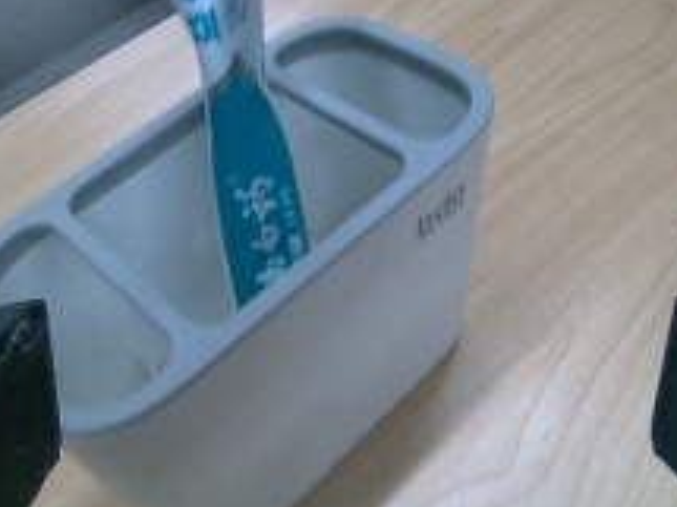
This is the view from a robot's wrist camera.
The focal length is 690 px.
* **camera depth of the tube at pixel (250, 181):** 18.6 centimeters
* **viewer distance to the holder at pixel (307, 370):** 18.2 centimeters
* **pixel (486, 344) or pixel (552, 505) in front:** pixel (552, 505)
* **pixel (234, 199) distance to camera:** 18.8 centimeters
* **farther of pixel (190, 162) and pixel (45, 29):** pixel (45, 29)
